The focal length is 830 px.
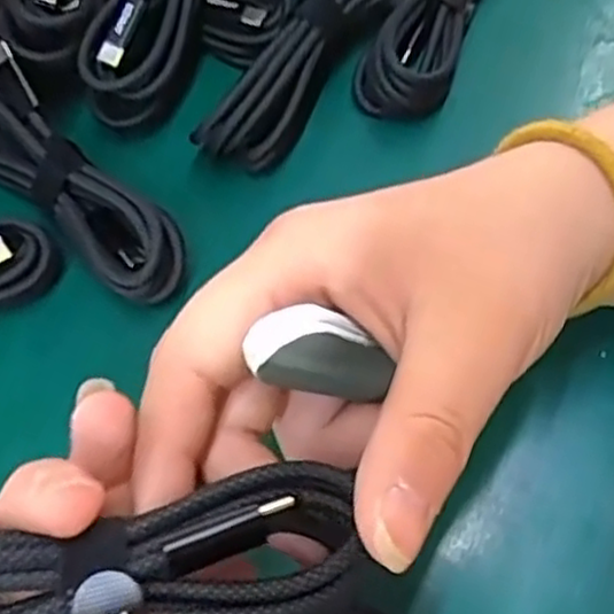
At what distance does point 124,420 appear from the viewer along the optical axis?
16.7cm

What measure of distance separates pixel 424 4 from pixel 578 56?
63mm

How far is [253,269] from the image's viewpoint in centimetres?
17.3

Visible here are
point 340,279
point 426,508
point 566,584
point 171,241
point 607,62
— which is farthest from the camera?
point 607,62

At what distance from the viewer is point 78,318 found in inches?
11.53

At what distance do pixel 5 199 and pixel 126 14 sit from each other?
0.081 m

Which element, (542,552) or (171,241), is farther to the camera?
(171,241)

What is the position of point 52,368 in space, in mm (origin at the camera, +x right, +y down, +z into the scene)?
(-88, 22, 290)

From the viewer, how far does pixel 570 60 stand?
1.057ft

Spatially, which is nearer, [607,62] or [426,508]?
[426,508]

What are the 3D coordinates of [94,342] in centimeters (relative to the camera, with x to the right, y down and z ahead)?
(-7.4, 1.3, 29.1)

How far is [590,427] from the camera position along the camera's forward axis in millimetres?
266

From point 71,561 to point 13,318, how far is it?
0.535 ft

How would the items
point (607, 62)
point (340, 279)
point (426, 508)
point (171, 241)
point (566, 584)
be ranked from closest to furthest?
point (426, 508) < point (340, 279) < point (566, 584) < point (171, 241) < point (607, 62)

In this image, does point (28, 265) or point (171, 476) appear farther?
point (28, 265)

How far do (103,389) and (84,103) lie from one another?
0.175 m

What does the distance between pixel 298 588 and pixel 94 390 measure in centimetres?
5.6

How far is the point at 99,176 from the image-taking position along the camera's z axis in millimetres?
288

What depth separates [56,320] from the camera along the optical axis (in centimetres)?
29.4

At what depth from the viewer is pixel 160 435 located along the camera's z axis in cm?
17.0

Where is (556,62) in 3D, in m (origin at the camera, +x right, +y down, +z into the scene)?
(0.095, -0.092, 0.322)

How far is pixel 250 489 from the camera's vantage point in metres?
0.162

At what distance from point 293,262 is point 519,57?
19.3 centimetres
